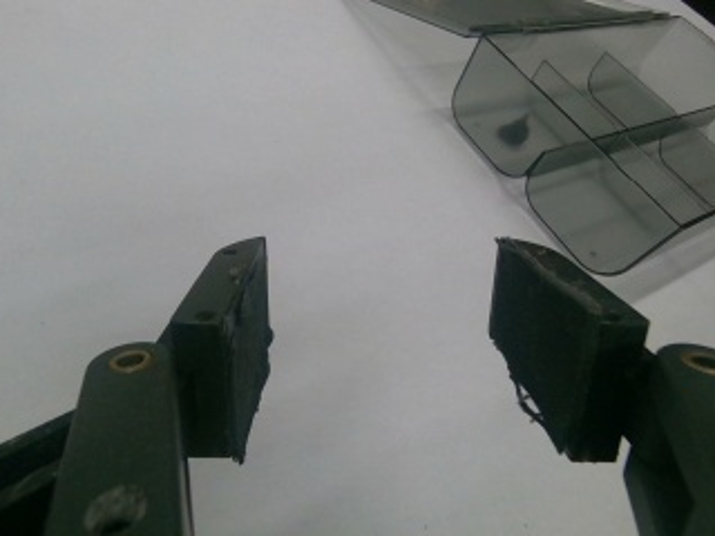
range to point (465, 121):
9.9 in
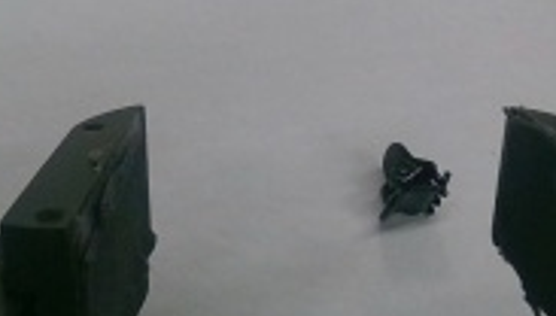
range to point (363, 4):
6.9 in
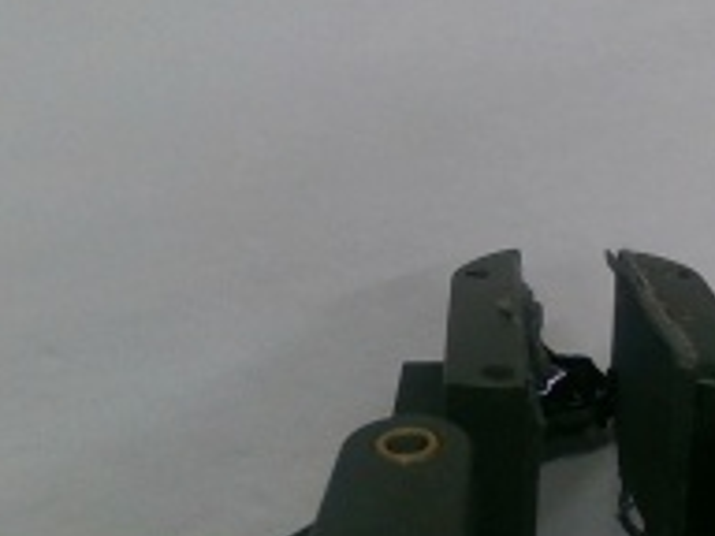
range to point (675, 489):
2.9 in
